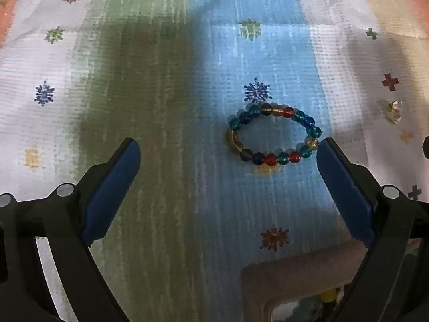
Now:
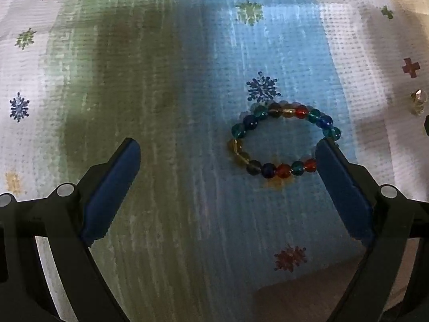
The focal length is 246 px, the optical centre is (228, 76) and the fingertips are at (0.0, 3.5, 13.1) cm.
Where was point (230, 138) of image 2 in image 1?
[228, 130]
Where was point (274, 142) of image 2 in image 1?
[265, 135]
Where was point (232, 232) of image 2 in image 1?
[225, 209]
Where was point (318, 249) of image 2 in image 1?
[299, 232]
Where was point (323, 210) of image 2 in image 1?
[305, 197]
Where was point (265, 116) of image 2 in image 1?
[258, 113]
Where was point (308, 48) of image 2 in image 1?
[297, 61]
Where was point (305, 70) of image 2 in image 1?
[294, 79]
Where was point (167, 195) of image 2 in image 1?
[172, 173]
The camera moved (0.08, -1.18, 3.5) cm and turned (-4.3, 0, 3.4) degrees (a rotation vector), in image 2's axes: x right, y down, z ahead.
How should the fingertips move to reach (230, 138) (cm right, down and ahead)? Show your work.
Same point in image 1: (228, 130)
Lens distortion: small
Corrected for the turn = (228, 130) rotated by (4.3, 0, -3.4) degrees = (231, 111)
Disparity in y = 111 - 138 = -27 px
Pixels from centre = 111 - 76 = 35 px
Depth = (focal length * move down - pixels from centre * move ahead) / disparity = (246 * (-1.18) - 35 * 3.5) / (-27) = (-290.28 - 122.5) / (-27) = -412.78 / (-27) = 15.3 cm
Right of the camera = (x - centre x) * depth / focal length = (230 - 228) * 15.3 / 246 = 0.1 cm
Down from the camera = (y - centre y) * depth / focal length = (138 - 76) * 15.3 / 246 = 3.9 cm
Offset = (right, down, depth) - fingertips = (0.1, 3.9, 15.3) - (0.0, 3.5, 13.1) = (0.1, 0.4, 2.2) cm
Between the fingers? no
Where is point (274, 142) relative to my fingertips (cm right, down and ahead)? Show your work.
Same point in image 1: (265, 135)
Lens distortion: small
Corrected for the turn = (265, 135) rotated by (4.3, 0, -3.4) degrees = (267, 114)
Disparity in y = 114 - 142 = -28 px
Pixels from centre = 114 - 76 = 38 px
Depth = (focal length * move down - pixels from centre * move ahead) / disparity = (246 * (-1.18) - 38 * 3.5) / (-28) = (-290.28 - 133) / (-28) = -423.28 / (-28) = 15.1 cm
Right of the camera: about 3.0 cm
Down from the camera: about 4.2 cm
Offset = (right, down, depth) - fingertips = (3.0, 4.2, 15.1) - (0.0, 3.5, 13.1) = (3.0, 0.7, 2.0) cm
Between the fingers? no
